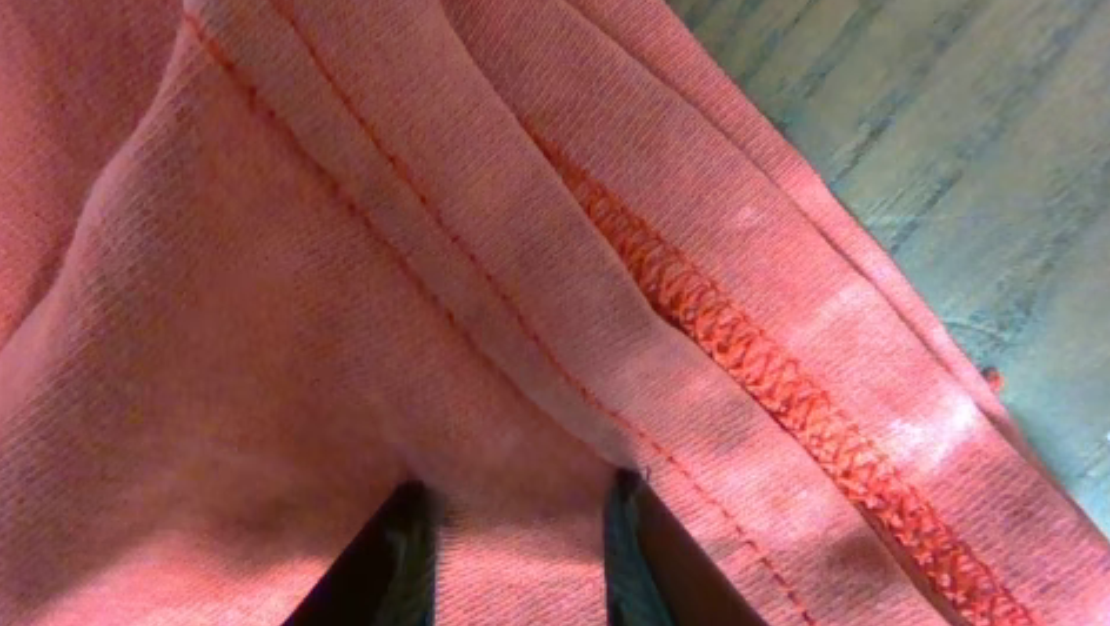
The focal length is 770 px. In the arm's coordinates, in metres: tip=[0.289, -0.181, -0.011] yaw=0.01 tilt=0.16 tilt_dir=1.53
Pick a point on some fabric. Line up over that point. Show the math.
Fabric: pixel (292, 203)
Spot straight below the gripper: (511, 537)
Gap right in the image ≈ -0.026 m
Gap up in the image ≈ 0.042 m
Image right, in the arm's axes = (cos(yaw), sin(yaw)) = (cos(0.01), sin(0.01)) = (1.000, 0.010)
Image up, in the arm's axes = (-sin(yaw), cos(yaw)) = (-0.010, 1.000)
Move = gap right * image right + gap up * image up = -0.026 * (1.000, 0.010) + 0.042 * (-0.010, 1.000) = (-0.026, 0.042) m
Goal = tip + move = (0.289, -0.181) + (-0.026, 0.042) = (0.263, -0.139) m
Distance to move = sqrt((-0.026)^2 + 0.042^2) = 0.049 m
Lined up to begin with (within 0.02 m)? 0.049 >= 0.02, so no
